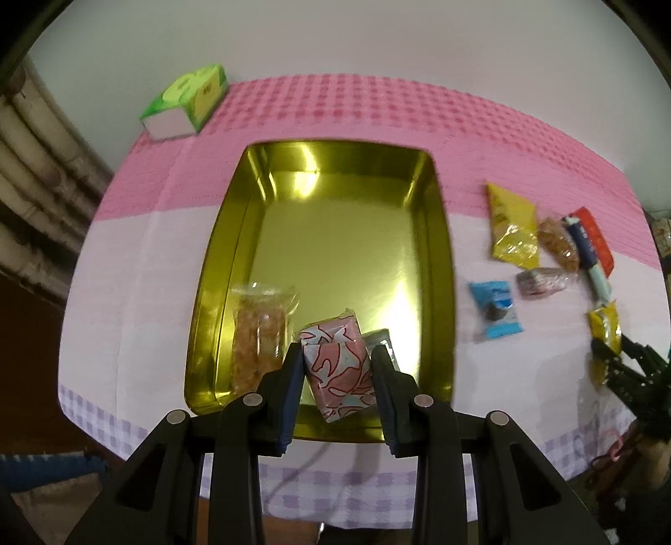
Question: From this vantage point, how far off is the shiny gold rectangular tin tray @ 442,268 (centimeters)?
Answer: 18.4 centimeters.

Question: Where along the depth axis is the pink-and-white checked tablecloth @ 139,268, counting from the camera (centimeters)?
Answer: 22.1 centimeters.

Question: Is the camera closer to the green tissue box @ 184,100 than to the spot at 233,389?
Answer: No.

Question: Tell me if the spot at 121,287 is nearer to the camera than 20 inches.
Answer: Yes.

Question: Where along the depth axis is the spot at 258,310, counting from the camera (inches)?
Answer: 7.4 inches.

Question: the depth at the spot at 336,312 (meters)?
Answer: 0.203 meters.

